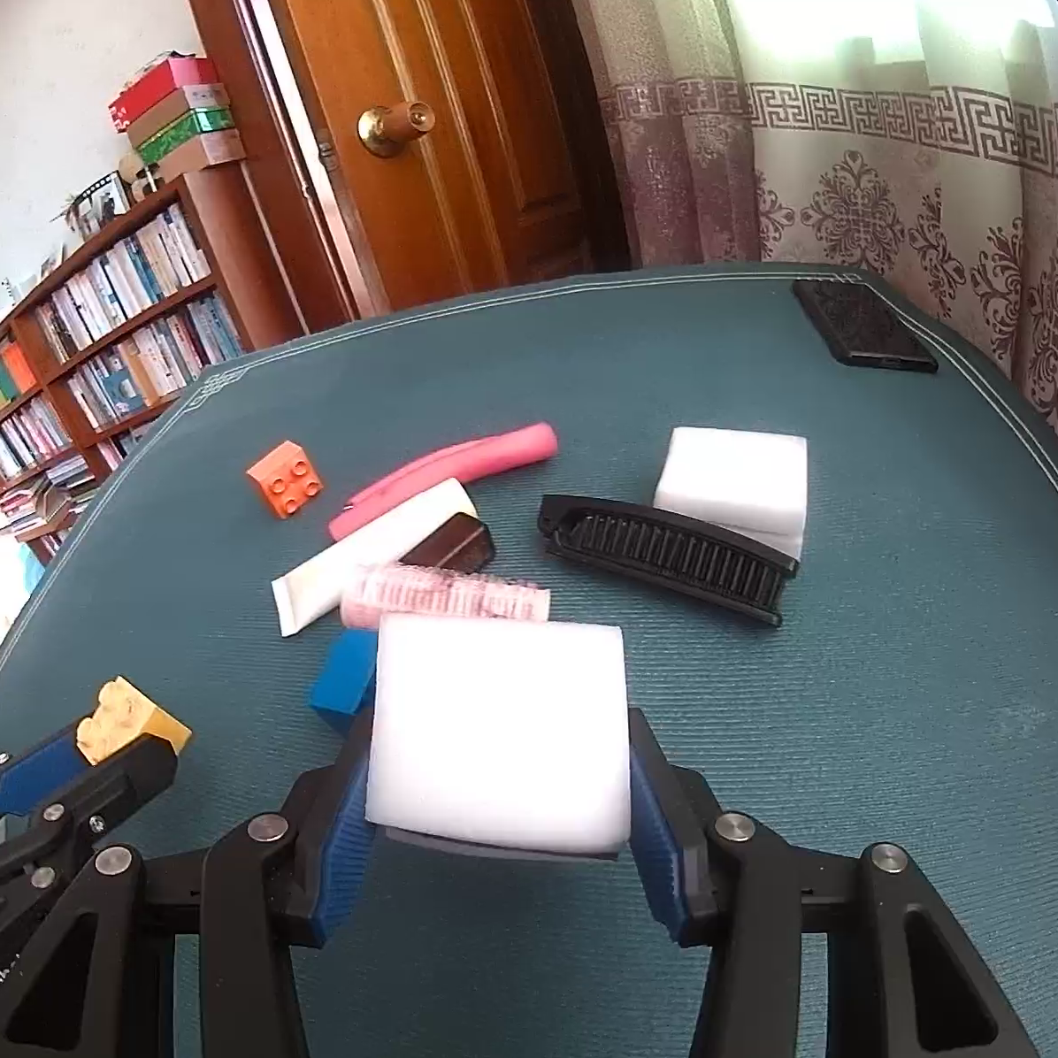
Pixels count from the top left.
- will need to grip the white sponge block, how wide is it
In centimetres, please.
- Around 5.1 centimeters, I'd say.
- Which has more distance from the camera: the black comb or the white sponge block?
- The more distant is the black comb.
